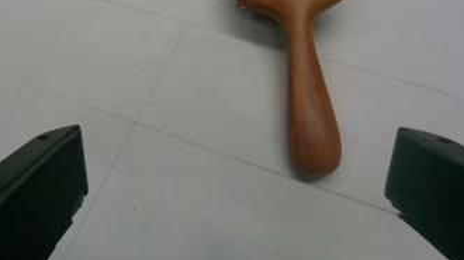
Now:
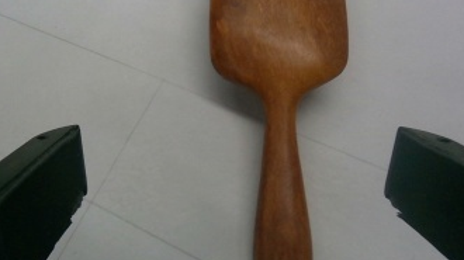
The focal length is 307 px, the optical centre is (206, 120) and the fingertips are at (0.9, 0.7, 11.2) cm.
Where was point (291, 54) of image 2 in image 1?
out of view
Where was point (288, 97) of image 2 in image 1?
[304, 13]
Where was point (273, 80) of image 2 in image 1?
[290, 1]
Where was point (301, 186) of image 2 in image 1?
[323, 82]
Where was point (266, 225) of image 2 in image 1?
[297, 115]
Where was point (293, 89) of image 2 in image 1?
[307, 6]
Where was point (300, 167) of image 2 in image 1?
[320, 69]
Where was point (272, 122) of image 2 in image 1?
[293, 35]
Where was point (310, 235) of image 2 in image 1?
[336, 122]
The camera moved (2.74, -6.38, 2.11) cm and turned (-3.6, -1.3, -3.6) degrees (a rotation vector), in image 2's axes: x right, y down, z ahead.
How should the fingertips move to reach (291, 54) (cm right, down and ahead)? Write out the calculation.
In image 1: out of view, so can't triangulate
Estimated depth ~ 17.2 cm
Right of the camera = (x - centre x) * depth / focal length = (291 - 206) * 17.2 / 307 = 4.8 cm
Down from the camera = (y - centre y) * depth / focal length = (54 - 120) * 17.2 / 307 = -3.7 cm
Offset = (right, down, depth) - fingertips = (4.8, -3.7, 17.2) - (0.9, 0.7, 11.2) = (3.9, -4.4, 6.0) cm
Between the fingers? no
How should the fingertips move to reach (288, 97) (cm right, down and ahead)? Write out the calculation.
In image 1: (304, 13)
Lens distortion: small
With the camera's turn undone = (304, 13) rotated by (3.6, 1.3, 3.6) degrees = (322, -3)
Disparity in y = -3 - 97 = -100 px
Pixels from centre = -3 - 120 = -123 px
Depth = (focal length * move down - pixels from centre * move ahead) / disparity = (307 * (-6.38) - (-123) * 2.11) / (-100) = (-1958.66 - (-259.53)) / (-100) = -1699.13 / (-100) = 17.0 cm
Right of the camera = (x - centre x) * depth / focal length = (288 - 206) * 17.0 / 307 = 4.5 cm
Down from the camera = (y - centre y) * depth / focal length = (97 - 120) * 17.0 / 307 = -1.3 cm
Offset = (right, down, depth) - fingertips = (4.5, -1.3, 17.0) - (0.9, 0.7, 11.2) = (3.6, -2.0, 5.8) cm
Between the fingers? no
